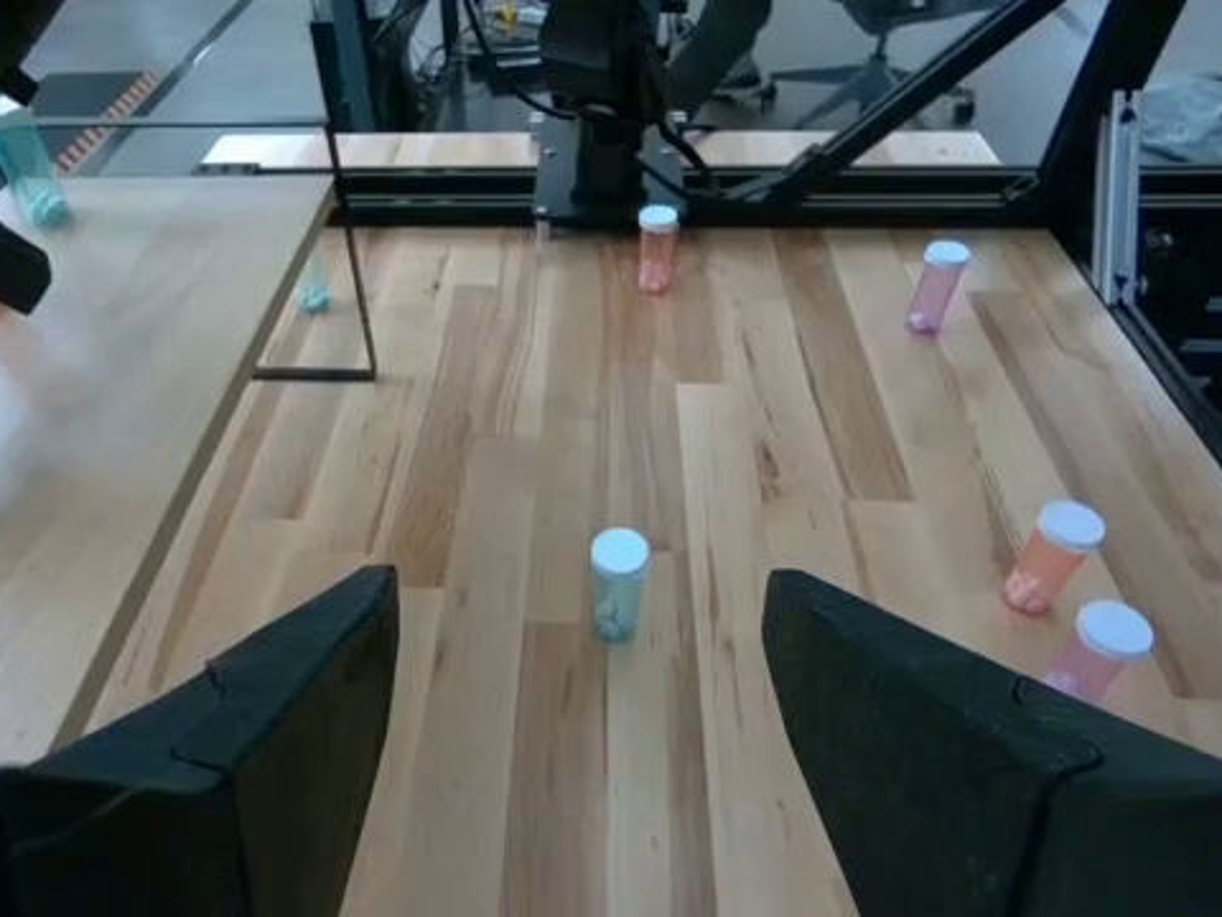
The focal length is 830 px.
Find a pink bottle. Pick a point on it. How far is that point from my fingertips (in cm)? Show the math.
Where the fingertips would meet: at (599, 609), depth: about 11.0 cm
Pink bottle: at (950, 253), depth: about 54.0 cm
Forward = object depth - fingertip depth = 54.0 - 11.0 = 43.0 cm
Right of the fingertips: about 27.2 cm
Down from the fingertips: about -15.9 cm
Distance = sqrt(forward^2 + right^2 + down^2) = sqrt(43.0^2 + 27.2^2 + (-15.9)^2) = 53.3 cm
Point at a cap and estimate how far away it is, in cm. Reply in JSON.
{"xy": [1113, 627], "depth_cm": 33.8}
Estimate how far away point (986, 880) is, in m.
0.065
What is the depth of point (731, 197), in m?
0.670
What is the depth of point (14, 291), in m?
0.288
